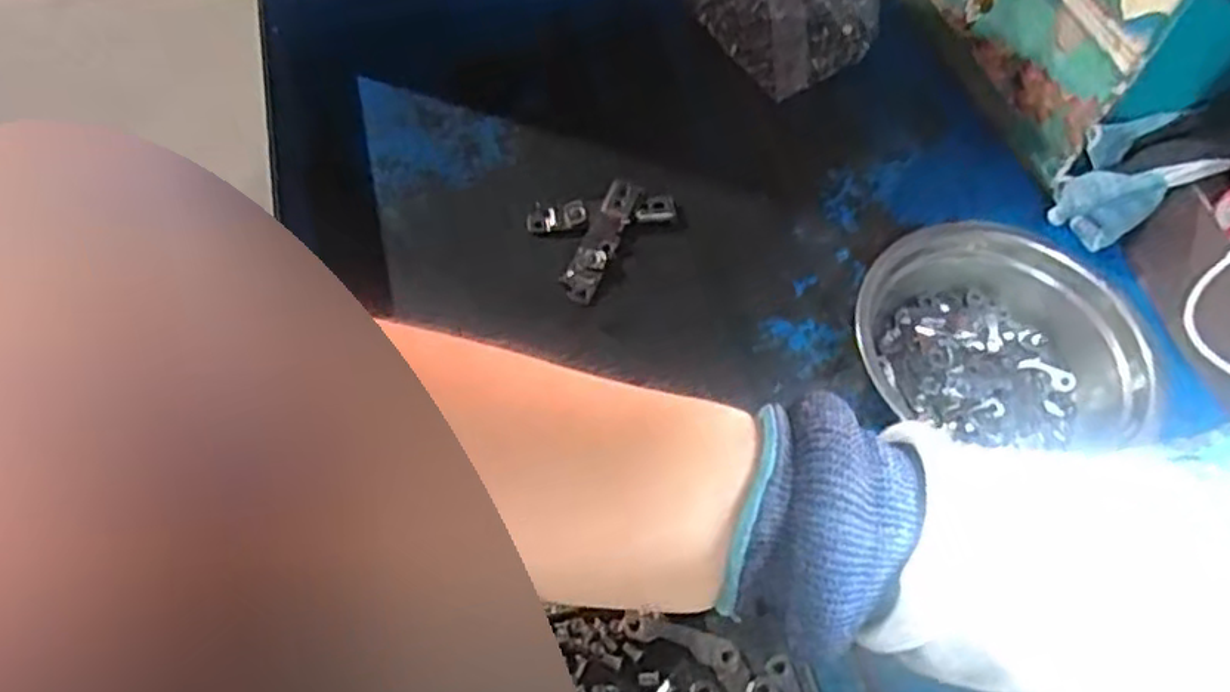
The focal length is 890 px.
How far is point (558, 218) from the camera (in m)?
0.529
